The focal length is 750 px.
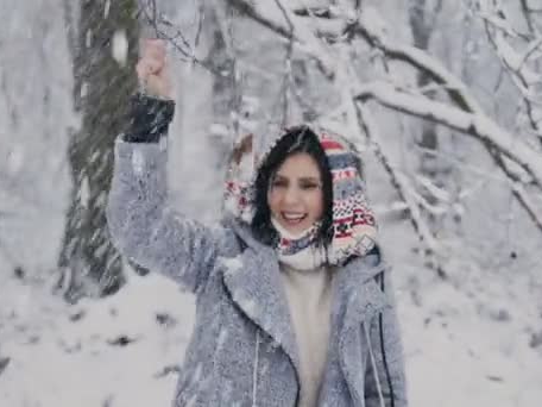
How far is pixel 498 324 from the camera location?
7723mm

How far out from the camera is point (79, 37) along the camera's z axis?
255 inches

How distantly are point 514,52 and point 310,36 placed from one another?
5.29 feet

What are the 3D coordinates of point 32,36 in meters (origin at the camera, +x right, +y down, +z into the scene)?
(-3.29, -2.31, 10.39)

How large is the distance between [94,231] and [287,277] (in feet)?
14.4

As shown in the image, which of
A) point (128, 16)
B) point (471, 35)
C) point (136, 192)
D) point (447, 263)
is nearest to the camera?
point (136, 192)

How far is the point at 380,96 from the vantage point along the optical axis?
4975mm

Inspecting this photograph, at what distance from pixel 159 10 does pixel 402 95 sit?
1.84m

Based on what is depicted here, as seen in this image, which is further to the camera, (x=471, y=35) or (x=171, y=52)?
(x=471, y=35)

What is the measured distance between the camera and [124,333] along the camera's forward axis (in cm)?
597

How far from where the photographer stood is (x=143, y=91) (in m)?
2.02

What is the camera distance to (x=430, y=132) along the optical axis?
1331 cm

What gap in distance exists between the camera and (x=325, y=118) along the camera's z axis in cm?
463

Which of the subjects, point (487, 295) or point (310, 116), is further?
point (487, 295)

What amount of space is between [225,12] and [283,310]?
301 cm

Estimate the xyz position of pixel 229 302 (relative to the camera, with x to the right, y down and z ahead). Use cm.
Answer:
(-12, 28, 214)

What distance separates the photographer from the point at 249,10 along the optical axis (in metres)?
4.36

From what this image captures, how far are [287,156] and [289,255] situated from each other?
313mm

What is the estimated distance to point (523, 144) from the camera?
198 inches

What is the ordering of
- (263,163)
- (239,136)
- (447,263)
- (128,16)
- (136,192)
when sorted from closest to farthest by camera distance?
(136,192), (263,163), (239,136), (128,16), (447,263)

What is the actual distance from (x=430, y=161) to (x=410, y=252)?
301 cm

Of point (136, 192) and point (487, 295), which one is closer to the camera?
point (136, 192)

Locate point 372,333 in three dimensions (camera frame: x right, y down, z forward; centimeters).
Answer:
(31, 40, 231)
